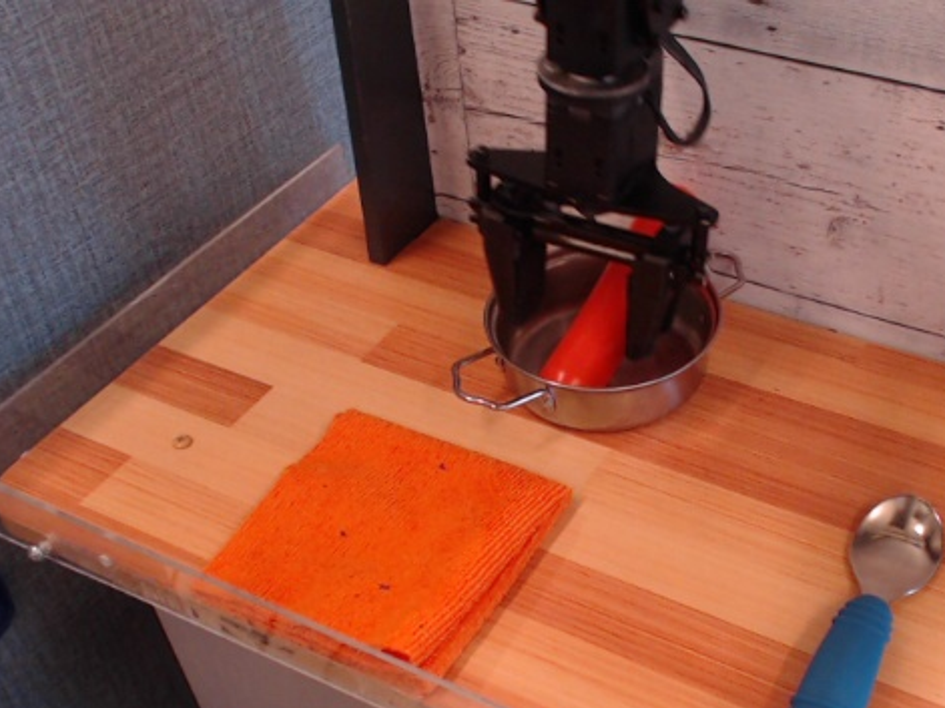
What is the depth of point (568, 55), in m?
0.421
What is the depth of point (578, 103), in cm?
42.1
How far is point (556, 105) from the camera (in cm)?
43.5
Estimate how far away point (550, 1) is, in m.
0.411
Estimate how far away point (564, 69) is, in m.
0.425
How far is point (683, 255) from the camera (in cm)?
46.2
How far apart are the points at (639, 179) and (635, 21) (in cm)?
6.5
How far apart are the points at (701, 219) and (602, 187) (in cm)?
3.8
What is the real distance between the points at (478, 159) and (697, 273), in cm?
9.6
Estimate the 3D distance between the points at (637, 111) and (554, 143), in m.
0.032
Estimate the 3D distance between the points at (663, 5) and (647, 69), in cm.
2.5
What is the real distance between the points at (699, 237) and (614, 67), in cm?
7.1
